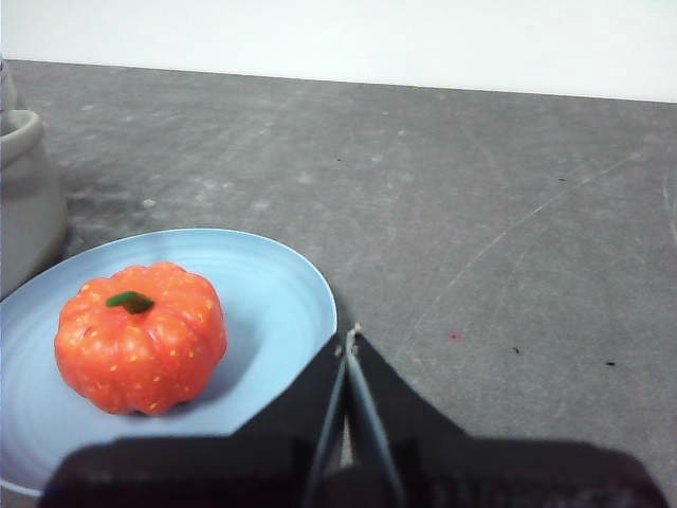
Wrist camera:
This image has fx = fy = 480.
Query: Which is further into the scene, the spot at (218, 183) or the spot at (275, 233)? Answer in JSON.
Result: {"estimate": "spot at (218, 183)"}
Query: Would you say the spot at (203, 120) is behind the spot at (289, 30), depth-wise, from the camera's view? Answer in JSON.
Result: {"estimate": false}
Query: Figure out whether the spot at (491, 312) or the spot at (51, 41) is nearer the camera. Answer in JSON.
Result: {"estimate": "spot at (491, 312)"}
